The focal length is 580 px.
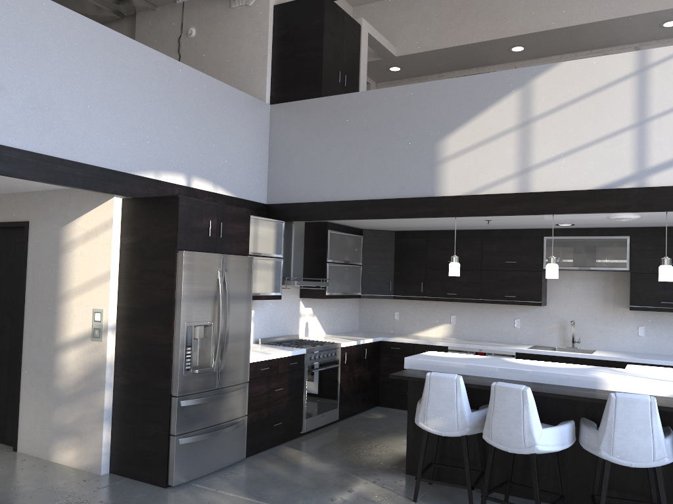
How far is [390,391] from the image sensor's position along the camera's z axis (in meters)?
7.34

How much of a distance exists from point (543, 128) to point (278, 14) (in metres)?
3.26

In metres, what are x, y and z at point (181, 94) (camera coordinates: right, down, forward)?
(-1.40, -1.49, 5.23)

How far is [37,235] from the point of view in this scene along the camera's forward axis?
16.7 feet

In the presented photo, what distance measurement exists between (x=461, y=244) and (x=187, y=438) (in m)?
4.27

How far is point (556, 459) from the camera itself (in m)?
3.99

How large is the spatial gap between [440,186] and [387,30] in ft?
11.4

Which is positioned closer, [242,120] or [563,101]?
[563,101]

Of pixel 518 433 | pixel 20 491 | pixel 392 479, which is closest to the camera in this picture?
pixel 518 433

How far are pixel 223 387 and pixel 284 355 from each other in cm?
93

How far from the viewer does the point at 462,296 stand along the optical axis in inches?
287

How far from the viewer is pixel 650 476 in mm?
3877

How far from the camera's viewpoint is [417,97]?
5553 millimetres

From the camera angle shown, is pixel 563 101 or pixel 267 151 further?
pixel 267 151

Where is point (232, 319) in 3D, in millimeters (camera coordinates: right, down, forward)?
(-863, 484, 4830)

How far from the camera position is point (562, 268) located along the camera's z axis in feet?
22.0

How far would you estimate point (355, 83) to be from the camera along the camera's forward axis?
6.80 meters

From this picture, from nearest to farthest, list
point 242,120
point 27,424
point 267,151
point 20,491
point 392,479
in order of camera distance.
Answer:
point 20,491 → point 392,479 → point 27,424 → point 242,120 → point 267,151

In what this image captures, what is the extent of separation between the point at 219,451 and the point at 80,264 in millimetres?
1905

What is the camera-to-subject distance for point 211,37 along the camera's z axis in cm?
684

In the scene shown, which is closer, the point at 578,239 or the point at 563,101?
the point at 563,101

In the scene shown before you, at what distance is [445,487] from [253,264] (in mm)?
2408

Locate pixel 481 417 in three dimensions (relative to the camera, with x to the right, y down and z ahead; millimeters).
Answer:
(1044, 1126, 4197)
